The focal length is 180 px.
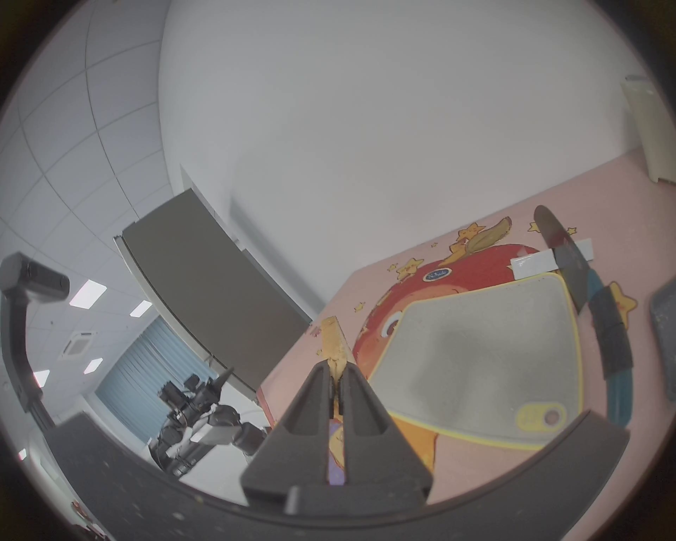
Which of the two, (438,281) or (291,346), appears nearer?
(438,281)

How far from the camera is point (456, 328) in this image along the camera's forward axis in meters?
0.214

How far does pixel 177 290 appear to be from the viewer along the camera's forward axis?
2.230ft

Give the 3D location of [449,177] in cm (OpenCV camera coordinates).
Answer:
(26.4, -21.8, 36.0)

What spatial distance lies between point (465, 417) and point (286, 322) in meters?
0.921

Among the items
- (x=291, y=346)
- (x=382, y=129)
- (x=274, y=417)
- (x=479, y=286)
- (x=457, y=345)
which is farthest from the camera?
(x=291, y=346)

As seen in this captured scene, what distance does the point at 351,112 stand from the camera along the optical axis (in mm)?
379

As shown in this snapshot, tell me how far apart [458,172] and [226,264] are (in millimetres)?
1002

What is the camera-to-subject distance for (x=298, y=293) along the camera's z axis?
1.352 metres

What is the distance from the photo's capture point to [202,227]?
81.2 centimetres

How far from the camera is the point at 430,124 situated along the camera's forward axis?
0.307 m

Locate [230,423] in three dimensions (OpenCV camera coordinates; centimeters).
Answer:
(-27.2, 39.2, 33.5)

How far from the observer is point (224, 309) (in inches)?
30.92

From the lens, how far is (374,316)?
0.396 metres

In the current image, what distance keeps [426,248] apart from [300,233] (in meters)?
0.563

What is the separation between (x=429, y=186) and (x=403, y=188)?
6.9 centimetres

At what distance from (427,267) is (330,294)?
71.6 centimetres

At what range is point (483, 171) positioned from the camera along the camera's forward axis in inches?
11.93

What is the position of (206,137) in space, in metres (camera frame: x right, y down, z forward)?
(-0.756, -0.766, 0.761)

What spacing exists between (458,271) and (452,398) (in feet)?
0.757

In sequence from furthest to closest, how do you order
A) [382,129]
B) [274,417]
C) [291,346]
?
[291,346] → [382,129] → [274,417]

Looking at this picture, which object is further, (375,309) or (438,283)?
(375,309)

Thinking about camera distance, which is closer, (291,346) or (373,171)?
(373,171)
